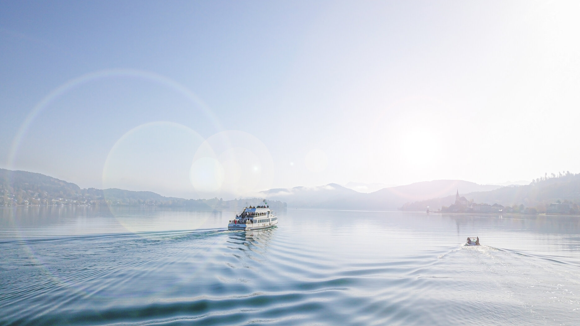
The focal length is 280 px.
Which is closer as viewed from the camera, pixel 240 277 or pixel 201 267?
pixel 240 277

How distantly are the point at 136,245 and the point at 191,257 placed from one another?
11377 millimetres

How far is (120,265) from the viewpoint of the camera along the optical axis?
25.5m

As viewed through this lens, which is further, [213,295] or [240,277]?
[240,277]

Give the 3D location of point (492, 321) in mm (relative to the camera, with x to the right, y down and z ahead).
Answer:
(11039, 8719, 15389)

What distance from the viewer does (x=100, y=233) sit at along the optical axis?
5211 cm

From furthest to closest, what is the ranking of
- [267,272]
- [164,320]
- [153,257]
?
[153,257] → [267,272] → [164,320]

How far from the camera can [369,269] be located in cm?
2727

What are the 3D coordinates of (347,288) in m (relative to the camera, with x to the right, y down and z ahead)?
(4.13, 9.14, 20.45)

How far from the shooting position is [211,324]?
13.1m

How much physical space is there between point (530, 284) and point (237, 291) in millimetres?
23751

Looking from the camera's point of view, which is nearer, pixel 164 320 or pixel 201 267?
pixel 164 320

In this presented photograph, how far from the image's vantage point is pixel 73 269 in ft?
75.4

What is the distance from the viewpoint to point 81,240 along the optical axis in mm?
41266

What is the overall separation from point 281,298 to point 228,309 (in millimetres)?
3519

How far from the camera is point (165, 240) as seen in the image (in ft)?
145

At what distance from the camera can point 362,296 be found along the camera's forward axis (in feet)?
60.8

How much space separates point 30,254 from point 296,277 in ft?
88.6

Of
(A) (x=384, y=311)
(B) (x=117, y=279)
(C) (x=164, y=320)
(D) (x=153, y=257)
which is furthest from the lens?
(D) (x=153, y=257)

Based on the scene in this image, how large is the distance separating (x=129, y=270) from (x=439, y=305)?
23.5m

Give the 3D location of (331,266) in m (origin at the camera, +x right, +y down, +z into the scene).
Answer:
(4.17, 10.52, 28.39)

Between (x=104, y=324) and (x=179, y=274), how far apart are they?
1068 cm

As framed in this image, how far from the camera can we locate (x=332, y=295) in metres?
18.5
